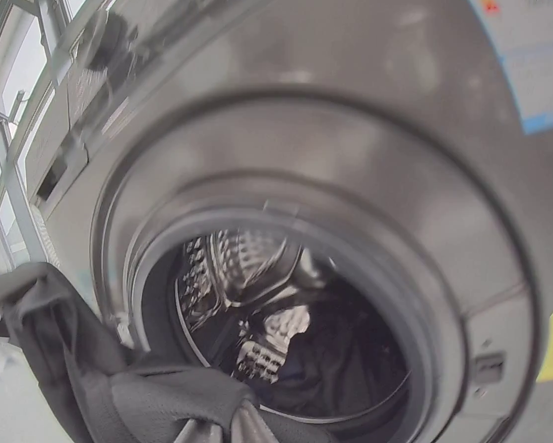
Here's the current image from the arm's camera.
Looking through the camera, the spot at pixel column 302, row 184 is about 16.1 centimetres away.
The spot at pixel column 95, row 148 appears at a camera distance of 20.7 centimetres.
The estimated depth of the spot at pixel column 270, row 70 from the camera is 14.2 centimetres.
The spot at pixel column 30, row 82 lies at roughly 131.7 centimetres from the camera.
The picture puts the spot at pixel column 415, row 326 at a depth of 14.9 centimetres.
